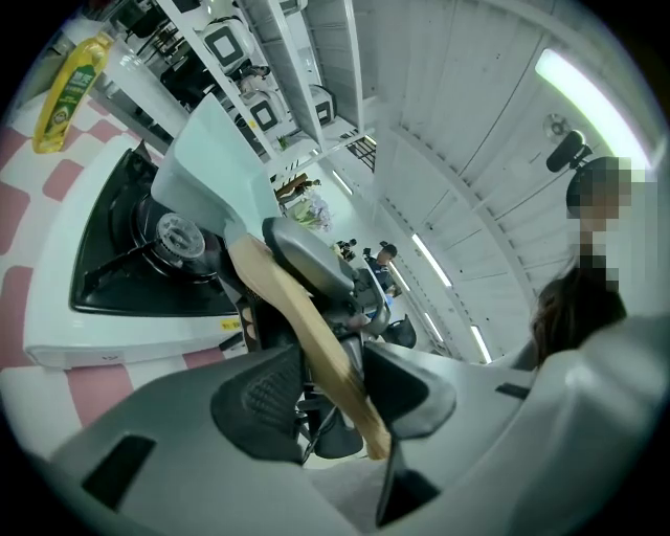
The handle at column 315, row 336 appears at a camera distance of 0.10 metres.
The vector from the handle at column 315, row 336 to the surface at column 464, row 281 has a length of 3.70 metres.
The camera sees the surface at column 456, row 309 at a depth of 3.19 metres.
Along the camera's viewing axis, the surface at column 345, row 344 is 0.13 metres out.
